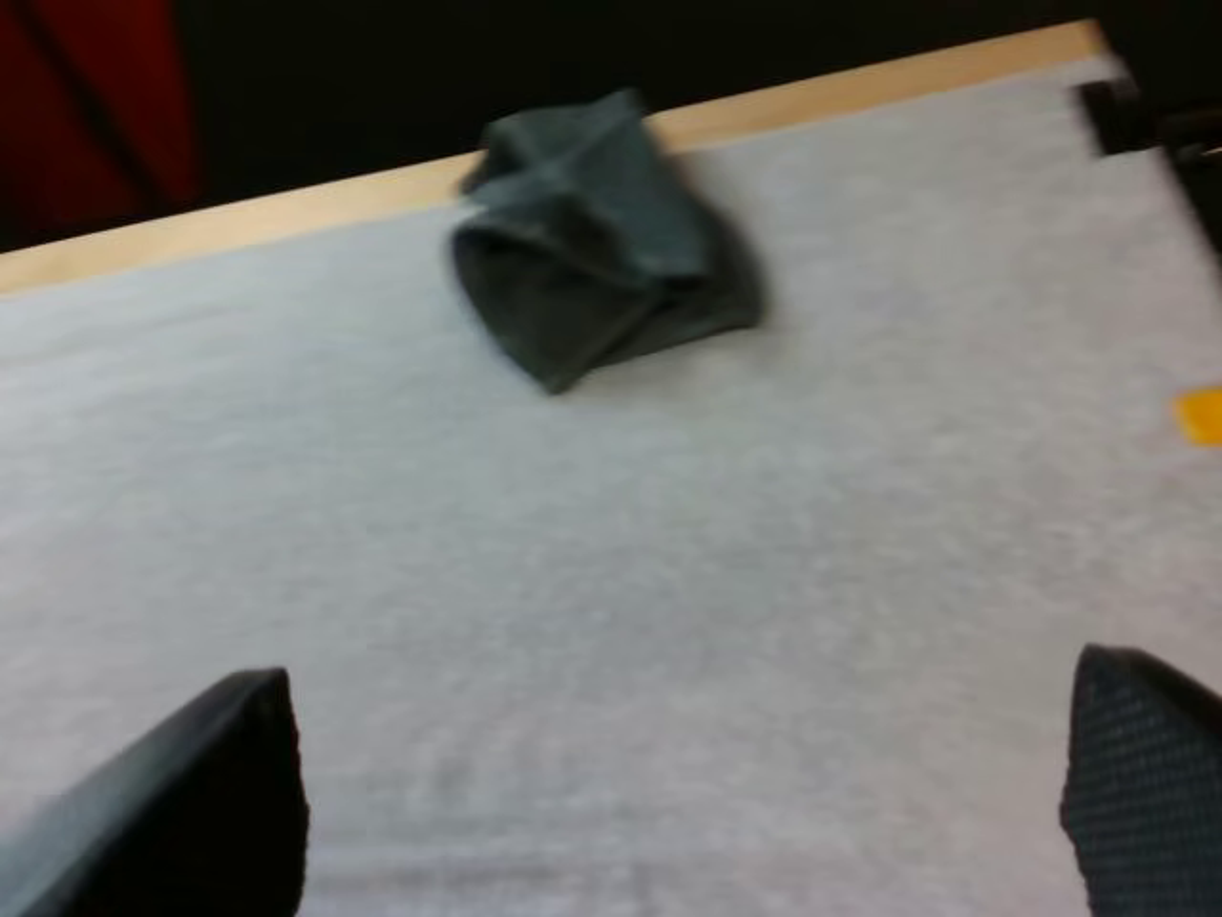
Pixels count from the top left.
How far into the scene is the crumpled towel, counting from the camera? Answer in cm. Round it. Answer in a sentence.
It's about 61 centimetres away.
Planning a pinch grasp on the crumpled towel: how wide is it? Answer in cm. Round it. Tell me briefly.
13 centimetres or so.
